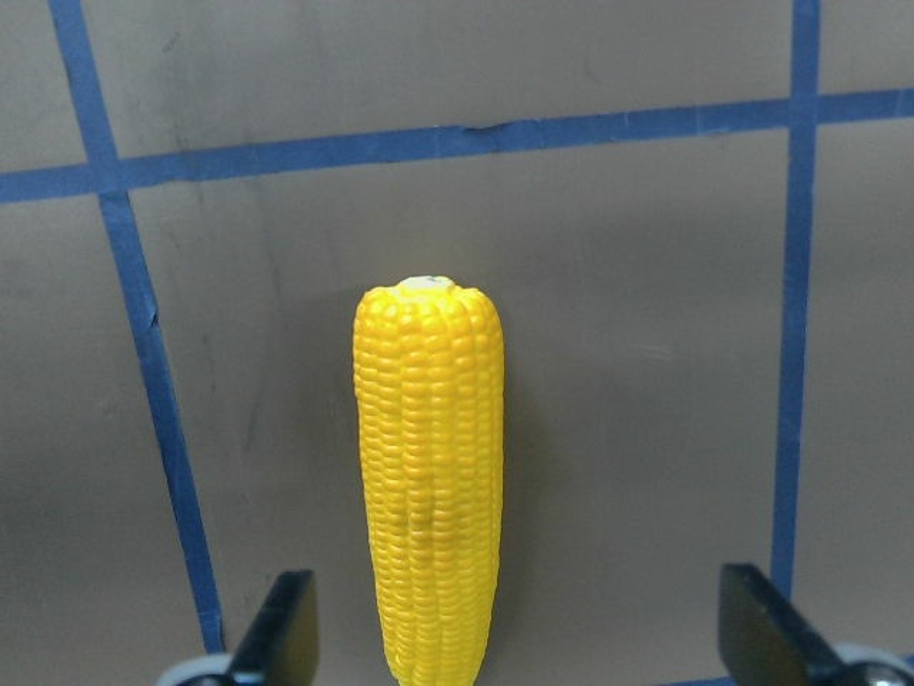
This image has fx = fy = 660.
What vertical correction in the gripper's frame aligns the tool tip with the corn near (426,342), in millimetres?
55 up
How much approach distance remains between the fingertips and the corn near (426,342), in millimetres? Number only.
39
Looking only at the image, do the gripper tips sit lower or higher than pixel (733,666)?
Higher
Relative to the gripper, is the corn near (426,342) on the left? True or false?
True
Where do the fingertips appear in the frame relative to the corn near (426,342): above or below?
Below
